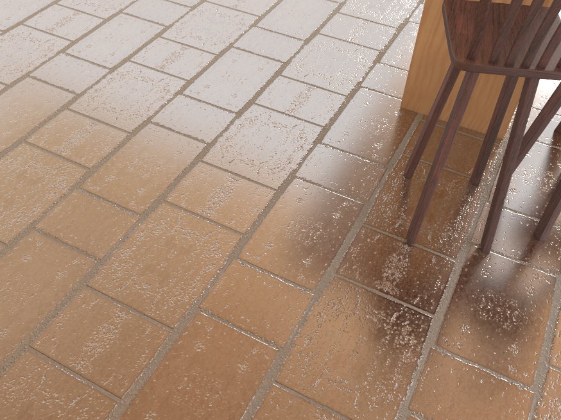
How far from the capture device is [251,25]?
354cm

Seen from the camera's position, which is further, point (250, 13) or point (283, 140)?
point (250, 13)

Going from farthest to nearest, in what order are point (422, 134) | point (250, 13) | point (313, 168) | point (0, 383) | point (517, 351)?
point (250, 13), point (313, 168), point (422, 134), point (517, 351), point (0, 383)

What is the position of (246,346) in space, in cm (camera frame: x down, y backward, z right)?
(49, -202, -12)

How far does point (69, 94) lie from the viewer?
9.83 ft

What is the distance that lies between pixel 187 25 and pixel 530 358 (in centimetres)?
267

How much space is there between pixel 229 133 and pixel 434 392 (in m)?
1.54

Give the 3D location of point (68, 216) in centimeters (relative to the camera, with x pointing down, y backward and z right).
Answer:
(3, -241, -91)

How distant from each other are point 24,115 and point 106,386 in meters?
1.61

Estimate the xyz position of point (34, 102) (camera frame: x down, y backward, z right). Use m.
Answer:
(-0.56, -2.94, -1.29)

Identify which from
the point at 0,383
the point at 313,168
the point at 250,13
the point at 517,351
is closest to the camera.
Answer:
the point at 0,383

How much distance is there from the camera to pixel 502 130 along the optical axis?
2.84 metres

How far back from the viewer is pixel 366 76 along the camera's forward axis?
3202mm

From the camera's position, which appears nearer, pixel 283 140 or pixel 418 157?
pixel 418 157

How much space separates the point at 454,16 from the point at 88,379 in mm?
1759

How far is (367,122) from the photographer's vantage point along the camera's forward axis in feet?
9.59

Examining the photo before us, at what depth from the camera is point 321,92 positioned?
3088 millimetres

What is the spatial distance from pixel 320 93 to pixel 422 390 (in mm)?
1705

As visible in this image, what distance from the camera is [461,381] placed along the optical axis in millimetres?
1969

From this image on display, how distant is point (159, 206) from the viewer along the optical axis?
8.10 feet

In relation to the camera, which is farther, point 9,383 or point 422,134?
point 422,134

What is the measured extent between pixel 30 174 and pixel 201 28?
1.49 metres

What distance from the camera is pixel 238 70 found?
3199 millimetres
